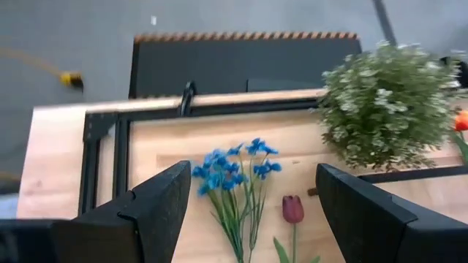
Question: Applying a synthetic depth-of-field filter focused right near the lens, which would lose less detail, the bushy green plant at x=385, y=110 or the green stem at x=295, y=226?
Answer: the bushy green plant

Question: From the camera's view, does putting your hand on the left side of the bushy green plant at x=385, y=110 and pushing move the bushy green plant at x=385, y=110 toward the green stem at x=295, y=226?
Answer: no

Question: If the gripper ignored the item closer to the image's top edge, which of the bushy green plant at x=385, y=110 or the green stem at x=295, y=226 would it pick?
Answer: the green stem

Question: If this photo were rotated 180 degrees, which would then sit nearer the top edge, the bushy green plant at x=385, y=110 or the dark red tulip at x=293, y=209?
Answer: the dark red tulip

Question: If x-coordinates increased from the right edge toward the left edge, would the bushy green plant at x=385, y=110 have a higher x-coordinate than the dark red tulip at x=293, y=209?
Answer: no

